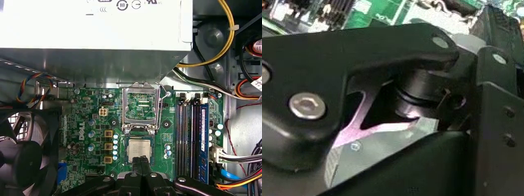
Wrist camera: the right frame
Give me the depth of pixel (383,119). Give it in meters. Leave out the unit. 0.111
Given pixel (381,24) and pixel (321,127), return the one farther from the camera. pixel (381,24)
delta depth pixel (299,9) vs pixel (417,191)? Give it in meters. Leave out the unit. 0.150
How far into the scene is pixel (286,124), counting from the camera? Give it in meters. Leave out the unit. 0.071
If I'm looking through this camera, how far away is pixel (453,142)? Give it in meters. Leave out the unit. 0.085
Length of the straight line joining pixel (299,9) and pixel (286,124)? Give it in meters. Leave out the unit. 0.163
